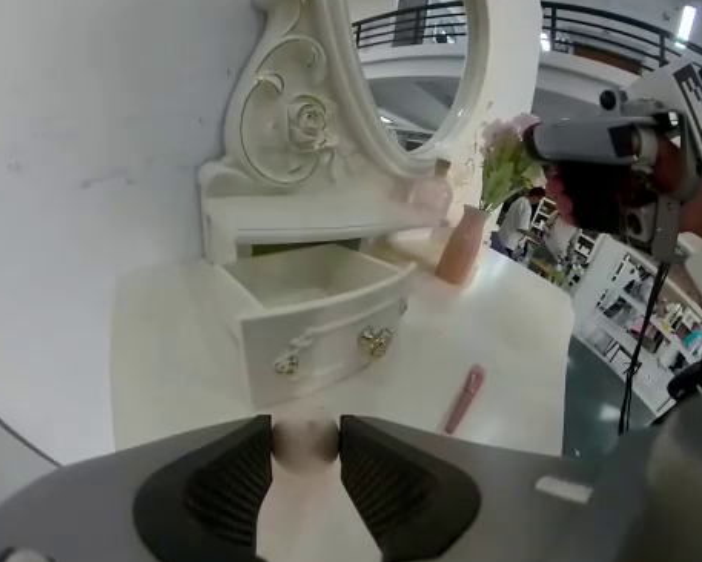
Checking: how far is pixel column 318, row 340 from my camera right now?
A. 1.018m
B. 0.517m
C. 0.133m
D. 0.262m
C. 0.133m
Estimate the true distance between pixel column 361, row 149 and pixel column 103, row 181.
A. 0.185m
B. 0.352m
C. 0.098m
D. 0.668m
B. 0.352m
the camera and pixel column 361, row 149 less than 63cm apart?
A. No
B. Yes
B. Yes
